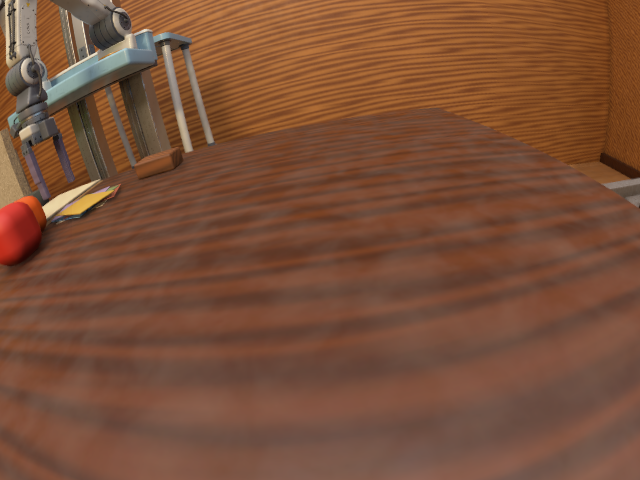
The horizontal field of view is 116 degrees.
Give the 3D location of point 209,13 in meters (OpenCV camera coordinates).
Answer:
(-0.656, -1.344, 1.461)

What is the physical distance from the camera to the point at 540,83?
1737mm

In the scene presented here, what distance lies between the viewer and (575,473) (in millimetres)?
69

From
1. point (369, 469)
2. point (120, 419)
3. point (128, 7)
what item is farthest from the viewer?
point (128, 7)

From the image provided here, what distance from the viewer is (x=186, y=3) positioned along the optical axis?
1.406 m

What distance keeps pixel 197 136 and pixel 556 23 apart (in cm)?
273.4

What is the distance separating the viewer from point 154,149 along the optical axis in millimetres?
958

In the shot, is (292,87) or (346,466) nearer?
(346,466)

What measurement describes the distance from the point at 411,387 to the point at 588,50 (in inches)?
118.55

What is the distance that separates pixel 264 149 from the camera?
0.547 meters

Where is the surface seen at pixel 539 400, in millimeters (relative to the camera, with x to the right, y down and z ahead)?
(96, 70, 102)

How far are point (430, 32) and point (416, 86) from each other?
1.238 ft

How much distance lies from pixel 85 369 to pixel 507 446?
23.9 centimetres

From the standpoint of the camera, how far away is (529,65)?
167.2cm

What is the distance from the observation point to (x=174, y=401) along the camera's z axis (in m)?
0.136

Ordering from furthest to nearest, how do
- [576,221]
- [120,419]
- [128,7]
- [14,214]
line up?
[128,7]
[14,214]
[576,221]
[120,419]

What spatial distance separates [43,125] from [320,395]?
0.659m

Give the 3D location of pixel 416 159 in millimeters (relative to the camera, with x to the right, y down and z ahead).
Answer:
(120, -101, 374)

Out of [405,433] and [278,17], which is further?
[278,17]

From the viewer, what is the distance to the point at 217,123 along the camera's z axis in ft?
5.991

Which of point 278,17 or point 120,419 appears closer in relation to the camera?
point 120,419

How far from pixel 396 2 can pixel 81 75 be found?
1726 mm

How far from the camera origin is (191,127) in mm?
1821
